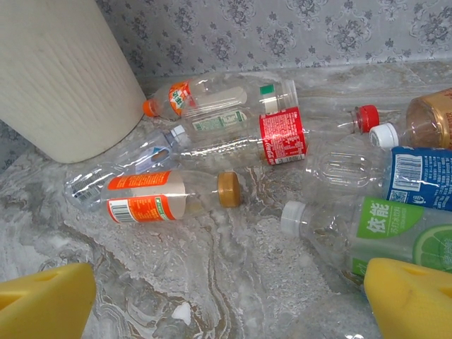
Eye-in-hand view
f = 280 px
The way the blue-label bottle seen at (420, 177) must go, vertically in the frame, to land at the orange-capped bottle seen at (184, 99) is up.
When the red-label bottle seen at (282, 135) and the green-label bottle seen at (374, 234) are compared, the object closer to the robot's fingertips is the green-label bottle.
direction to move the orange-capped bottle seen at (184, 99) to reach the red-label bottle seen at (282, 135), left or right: right
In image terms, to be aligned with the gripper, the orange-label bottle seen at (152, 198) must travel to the right.
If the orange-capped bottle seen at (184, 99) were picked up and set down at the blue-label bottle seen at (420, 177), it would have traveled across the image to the right.
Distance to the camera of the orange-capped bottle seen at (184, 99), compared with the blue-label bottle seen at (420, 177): farther.
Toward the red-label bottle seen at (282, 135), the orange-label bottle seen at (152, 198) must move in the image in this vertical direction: up.
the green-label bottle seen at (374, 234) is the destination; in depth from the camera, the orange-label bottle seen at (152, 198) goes closer
